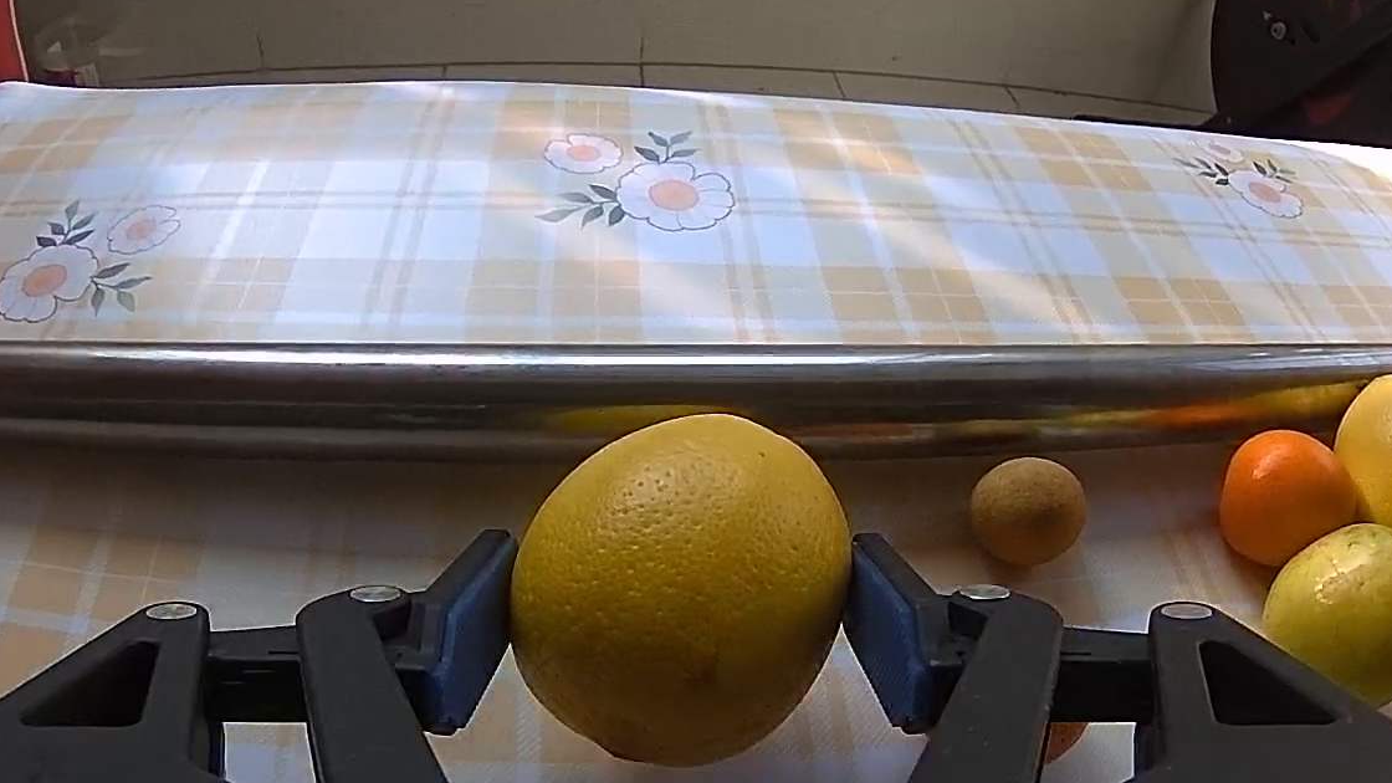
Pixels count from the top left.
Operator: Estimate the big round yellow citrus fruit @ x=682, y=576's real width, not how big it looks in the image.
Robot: I'd estimate 4.7 cm.
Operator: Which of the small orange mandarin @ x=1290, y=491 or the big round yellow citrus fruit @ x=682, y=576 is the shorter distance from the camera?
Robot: the big round yellow citrus fruit
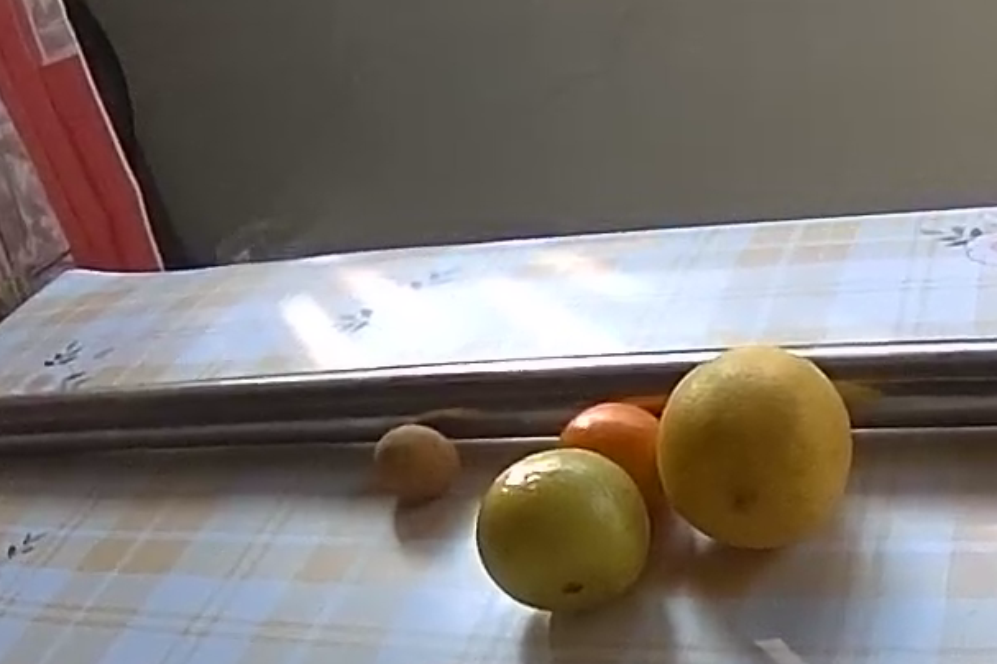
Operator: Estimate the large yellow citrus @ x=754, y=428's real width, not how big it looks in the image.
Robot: I'd estimate 5.4 cm.
